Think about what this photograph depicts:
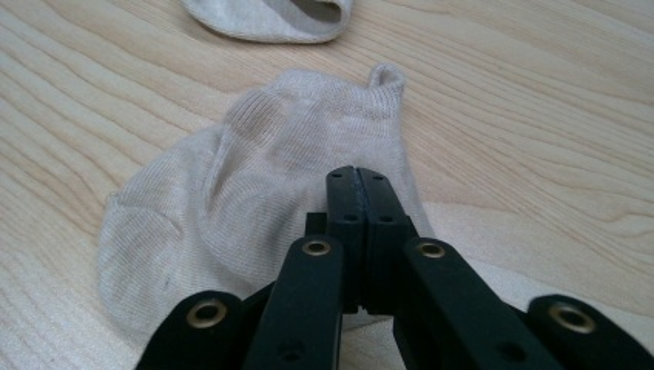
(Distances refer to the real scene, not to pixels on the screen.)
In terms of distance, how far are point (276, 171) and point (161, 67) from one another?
0.08 m

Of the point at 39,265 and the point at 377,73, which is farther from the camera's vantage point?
the point at 377,73

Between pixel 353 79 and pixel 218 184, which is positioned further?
pixel 353 79

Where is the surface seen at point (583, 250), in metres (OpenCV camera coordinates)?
(0.091, 0.023, 0.118)

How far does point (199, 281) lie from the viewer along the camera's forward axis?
8.6 centimetres

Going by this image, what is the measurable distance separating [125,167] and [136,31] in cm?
7.2

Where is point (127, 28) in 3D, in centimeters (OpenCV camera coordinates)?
(-8.9, -7.1, 15.0)

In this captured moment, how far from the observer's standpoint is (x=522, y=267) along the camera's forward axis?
11.3 centimetres

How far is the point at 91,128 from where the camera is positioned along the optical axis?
0.407ft

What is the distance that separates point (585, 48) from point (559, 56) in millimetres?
18

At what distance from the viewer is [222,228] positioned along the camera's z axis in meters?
0.09

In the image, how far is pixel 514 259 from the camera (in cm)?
11.4

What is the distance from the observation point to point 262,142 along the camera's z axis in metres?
0.11

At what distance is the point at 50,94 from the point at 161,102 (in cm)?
4.3

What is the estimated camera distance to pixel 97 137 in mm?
123

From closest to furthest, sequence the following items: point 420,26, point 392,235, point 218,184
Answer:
1. point 392,235
2. point 218,184
3. point 420,26

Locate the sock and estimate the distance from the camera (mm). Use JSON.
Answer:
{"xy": [255, 201], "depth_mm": 95}

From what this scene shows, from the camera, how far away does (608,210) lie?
0.13 m
